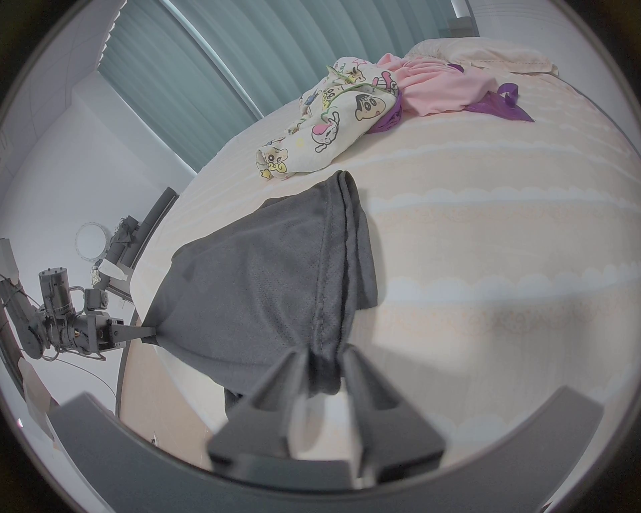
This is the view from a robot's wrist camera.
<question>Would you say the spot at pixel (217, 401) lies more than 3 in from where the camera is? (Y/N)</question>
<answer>Y</answer>
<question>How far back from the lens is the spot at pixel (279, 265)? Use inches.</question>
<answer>6.5 in, roughly.</answer>
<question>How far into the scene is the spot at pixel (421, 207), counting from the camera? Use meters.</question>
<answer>0.122 m.</answer>
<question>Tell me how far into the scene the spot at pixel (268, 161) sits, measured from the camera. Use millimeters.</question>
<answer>Estimated at 230 mm.</answer>
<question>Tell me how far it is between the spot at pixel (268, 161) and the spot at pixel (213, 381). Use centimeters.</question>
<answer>Estimated: 28.4 cm.</answer>
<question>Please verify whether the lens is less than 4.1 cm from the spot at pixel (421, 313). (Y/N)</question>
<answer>N</answer>
